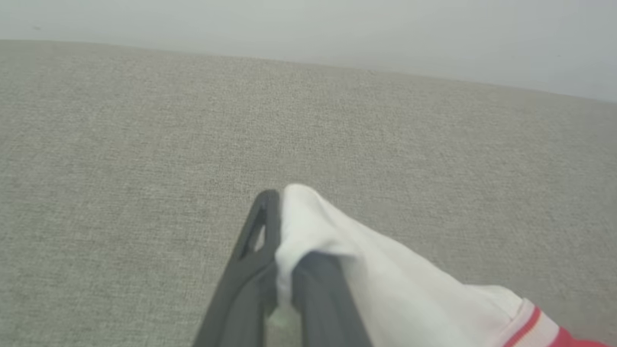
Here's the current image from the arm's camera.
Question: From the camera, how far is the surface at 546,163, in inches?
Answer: That's 11 inches.

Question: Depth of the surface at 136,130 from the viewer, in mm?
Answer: Approximately 255 millimeters.

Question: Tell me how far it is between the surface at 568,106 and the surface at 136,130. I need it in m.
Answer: About 0.39 meters, straight-line.

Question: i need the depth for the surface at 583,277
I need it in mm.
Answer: Somewhere near 207 millimeters.

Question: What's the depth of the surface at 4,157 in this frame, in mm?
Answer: Maybe 222 millimeters.

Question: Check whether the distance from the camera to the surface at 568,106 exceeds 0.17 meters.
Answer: Yes

